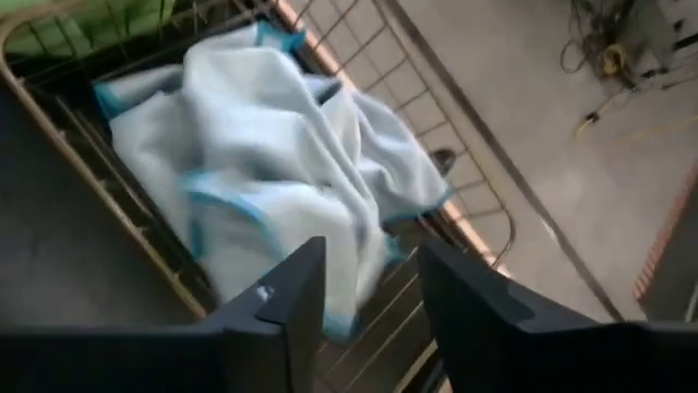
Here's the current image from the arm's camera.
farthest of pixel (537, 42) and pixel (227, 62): Pixel (537, 42)
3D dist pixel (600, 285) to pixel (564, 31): 152cm
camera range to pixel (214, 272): 22cm
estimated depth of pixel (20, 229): 25cm
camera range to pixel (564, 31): 214cm
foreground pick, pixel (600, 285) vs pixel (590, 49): Pixel (600, 285)
